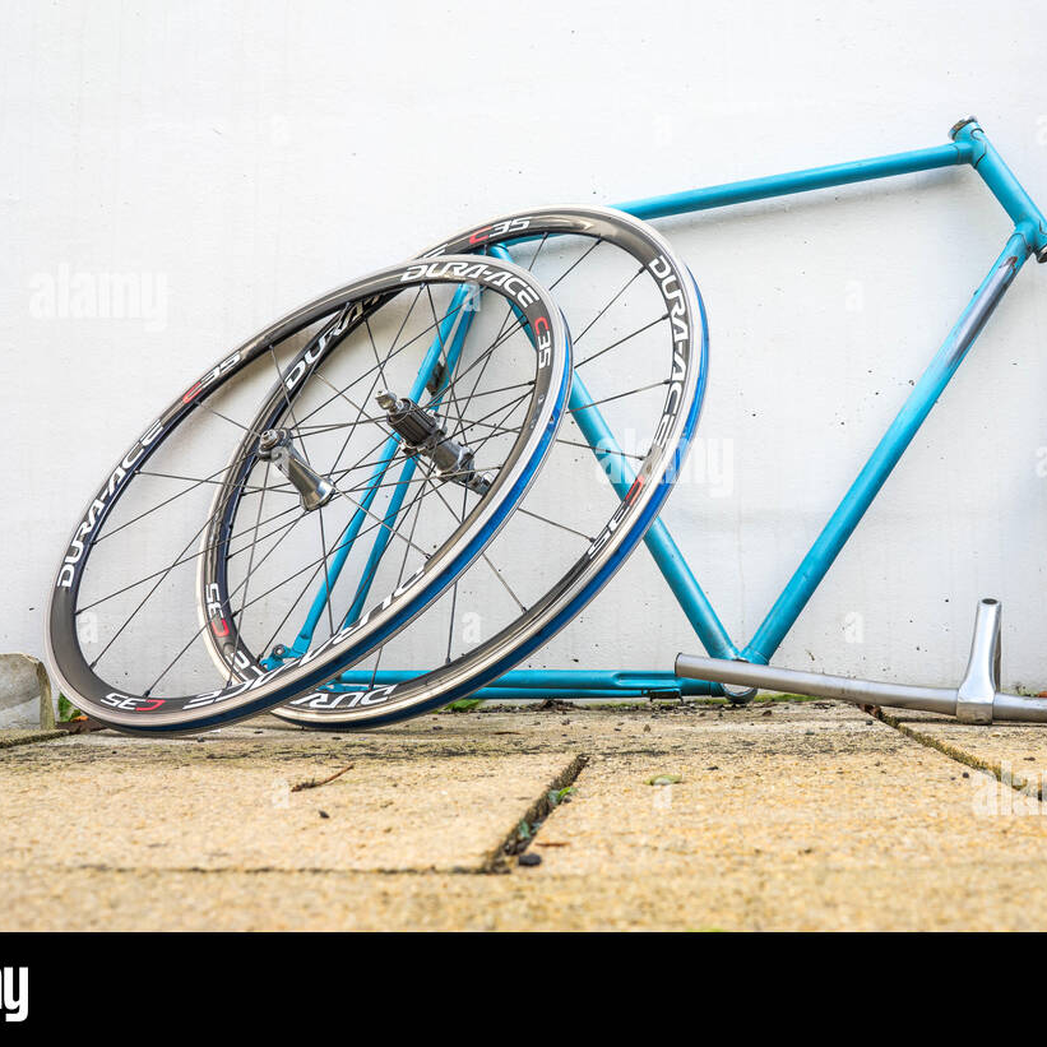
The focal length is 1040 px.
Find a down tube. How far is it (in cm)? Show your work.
Location: (886, 453)
Opposite edges: (754, 658), (1027, 237)
Size in the image = √((1027 − 754)² + (658 − 237)²) = 502 px
True size ≈ 58.2 cm
Depth = focal length × true size / size in the image = 1040 × 58.2 / 502 = 120.6 cm
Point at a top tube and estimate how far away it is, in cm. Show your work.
Location: (879, 170)
Opposite edges: (616, 205), (1018, 183)
Size in the image = √((1018 − 616)² + (205 − 183)²) = 403 px
True size ≈ 49.7 cm
Depth = focal length × true size / size in the image = 1040 × 49.7 / 403 = 128.3 cm
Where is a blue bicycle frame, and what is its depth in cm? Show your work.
Location: (847, 509)
Opposite edges: (343, 681), (1019, 184)
Size in the image = √((1019 − 343)² + (681 − 184)²) = 839 px
True size ≈ 97.8 cm
Depth = focal length × true size / size in the image = 1040 × 97.8 / 839 = 121.2 cm
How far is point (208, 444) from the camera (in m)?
1.352
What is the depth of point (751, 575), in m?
1.308
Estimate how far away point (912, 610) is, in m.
1.302
